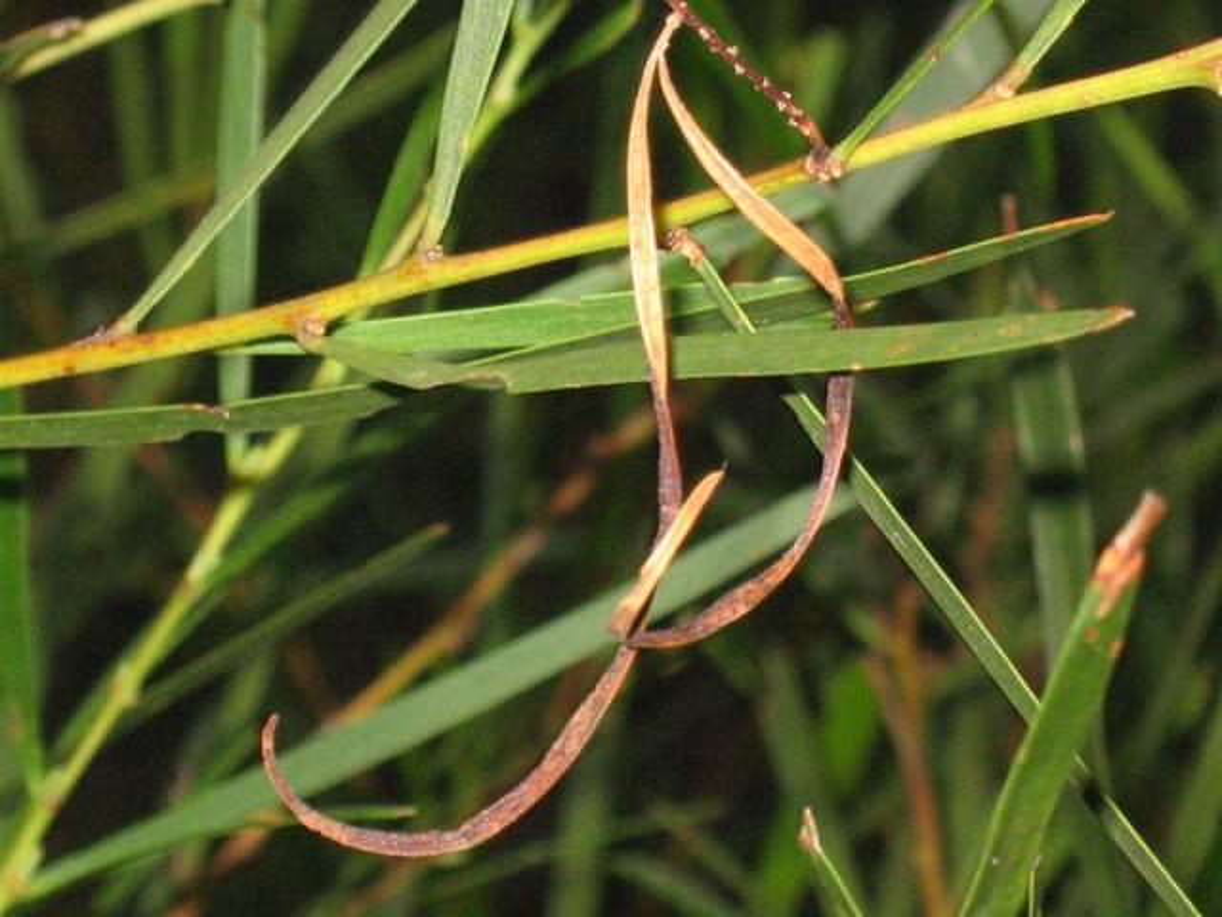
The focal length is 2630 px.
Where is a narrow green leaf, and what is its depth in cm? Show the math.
Location: (678, 306)
Opposite edges: (243, 352), (1106, 214)
Apparent size = √((1106 - 243)² + (352 - 214)²) = 874 px
Actual size ≈ 8.3 cm
Distance = focal length · actual size / apparent size = 2630 · 8.3 / 874 = 25.0 cm
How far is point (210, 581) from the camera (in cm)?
32.6
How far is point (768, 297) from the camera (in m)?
0.250
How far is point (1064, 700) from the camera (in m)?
0.214
